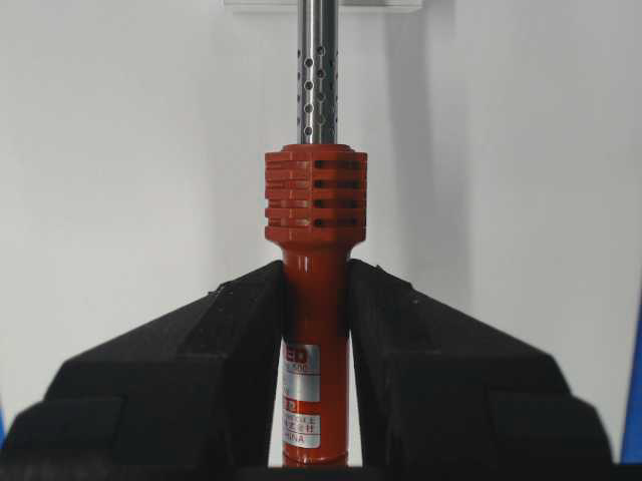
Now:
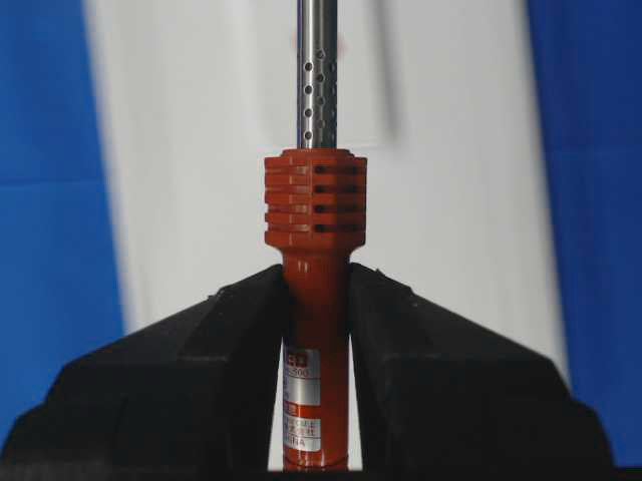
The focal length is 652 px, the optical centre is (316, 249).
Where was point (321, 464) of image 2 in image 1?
moved
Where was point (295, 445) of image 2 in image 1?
moved
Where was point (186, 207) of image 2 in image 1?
[75, 110]
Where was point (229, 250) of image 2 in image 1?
[147, 183]
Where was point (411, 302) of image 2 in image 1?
on the gripper
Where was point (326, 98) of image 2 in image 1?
moved
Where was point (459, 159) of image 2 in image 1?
[535, 54]
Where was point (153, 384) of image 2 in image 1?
on the gripper
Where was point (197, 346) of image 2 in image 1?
on the gripper
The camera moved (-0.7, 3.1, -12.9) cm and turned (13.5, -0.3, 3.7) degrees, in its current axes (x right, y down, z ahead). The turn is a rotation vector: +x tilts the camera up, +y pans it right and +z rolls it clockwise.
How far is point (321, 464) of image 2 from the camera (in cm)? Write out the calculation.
Same point in image 1: it moved, so can't triangulate
Estimated depth ≈ 15.2 cm
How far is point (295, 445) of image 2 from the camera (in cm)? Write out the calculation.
Same point in image 1: it moved, so can't triangulate
Estimated depth ≈ 15.4 cm
